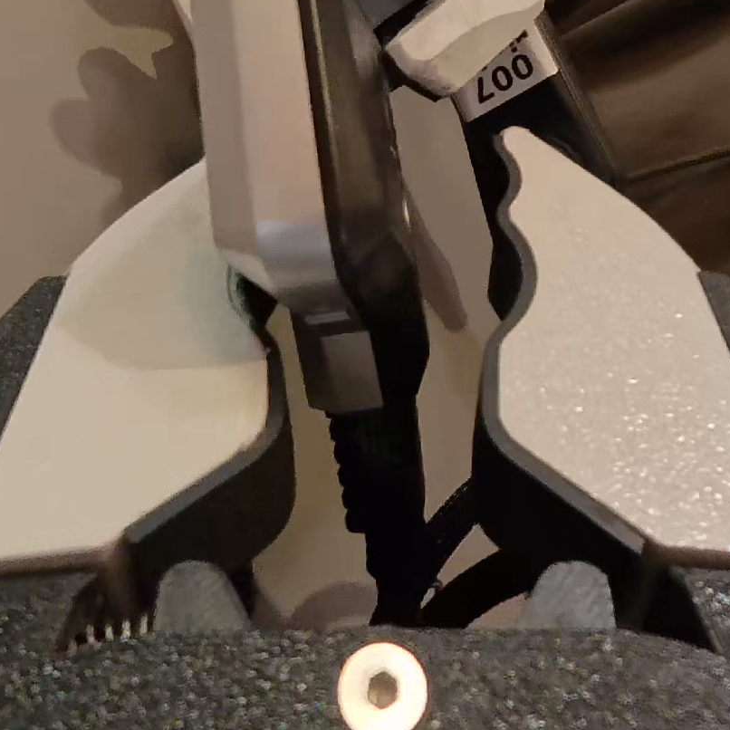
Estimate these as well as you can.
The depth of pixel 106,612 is 7 centimeters.
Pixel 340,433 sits 11 centimeters from the camera.
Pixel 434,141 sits 35 centimeters from the camera.
